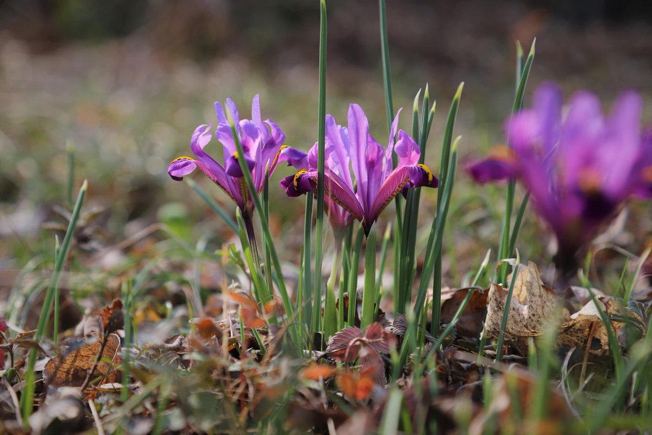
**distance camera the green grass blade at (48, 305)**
312 mm

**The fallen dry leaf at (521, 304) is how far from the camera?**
303 mm

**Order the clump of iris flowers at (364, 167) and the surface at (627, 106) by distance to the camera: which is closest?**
The surface at (627, 106)

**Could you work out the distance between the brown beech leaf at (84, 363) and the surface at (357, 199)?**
136 mm

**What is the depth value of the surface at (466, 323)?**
341 mm

